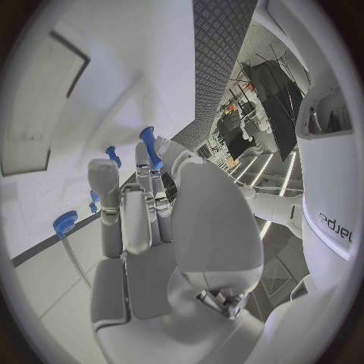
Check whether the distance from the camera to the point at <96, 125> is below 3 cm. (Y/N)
N.
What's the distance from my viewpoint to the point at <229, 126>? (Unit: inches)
Close to 57.5 in.
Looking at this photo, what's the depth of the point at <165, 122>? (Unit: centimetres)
It's about 13.8 cm away.
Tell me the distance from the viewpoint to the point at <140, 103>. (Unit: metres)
I'd say 0.079 m.
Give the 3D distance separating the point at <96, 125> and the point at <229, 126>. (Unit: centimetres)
180.0 cm
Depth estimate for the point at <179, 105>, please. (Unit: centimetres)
About 12.4 cm from the camera.
